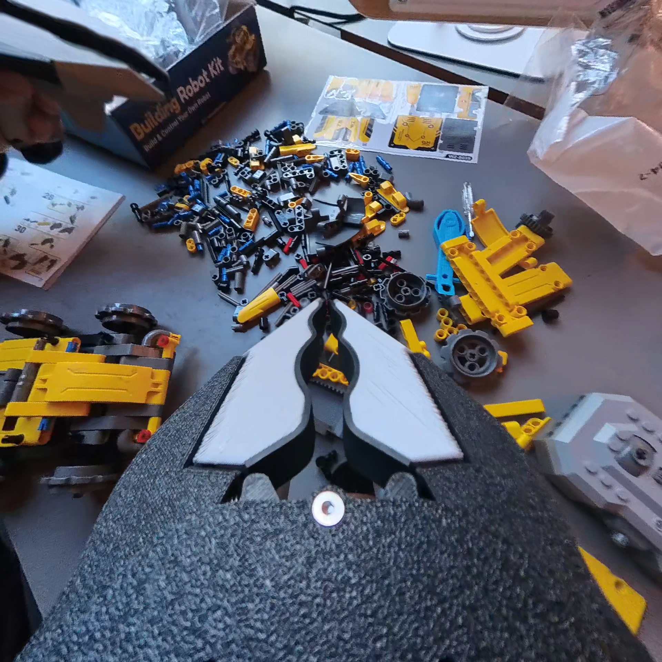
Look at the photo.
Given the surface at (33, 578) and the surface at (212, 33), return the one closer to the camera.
surface at (33, 578)
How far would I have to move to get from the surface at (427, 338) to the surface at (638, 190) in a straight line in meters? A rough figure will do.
0.18
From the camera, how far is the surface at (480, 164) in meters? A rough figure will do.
0.28
